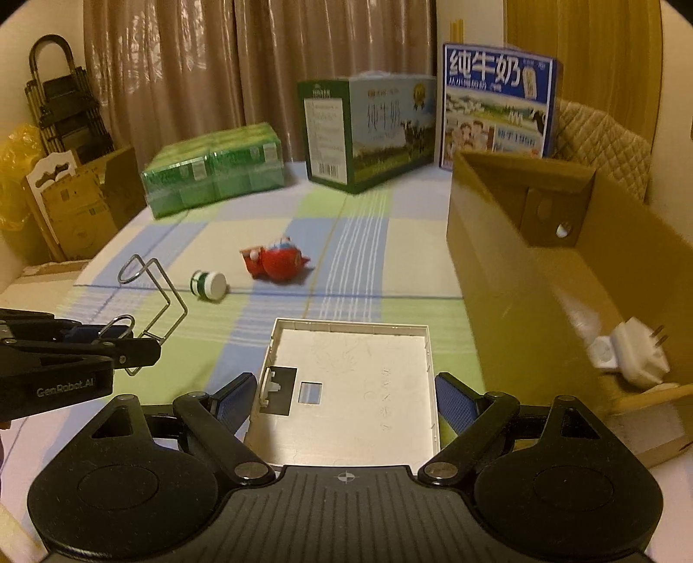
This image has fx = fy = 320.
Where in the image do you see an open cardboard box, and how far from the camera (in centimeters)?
<520, 282>, 17.1 centimetres
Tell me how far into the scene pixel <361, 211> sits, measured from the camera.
about 48.5 centimetres
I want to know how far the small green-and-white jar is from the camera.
about 33.4 centimetres
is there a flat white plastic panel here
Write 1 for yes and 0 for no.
1
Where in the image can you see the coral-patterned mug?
no coral-patterned mug in this image
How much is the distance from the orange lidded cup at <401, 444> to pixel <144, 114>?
not in the image
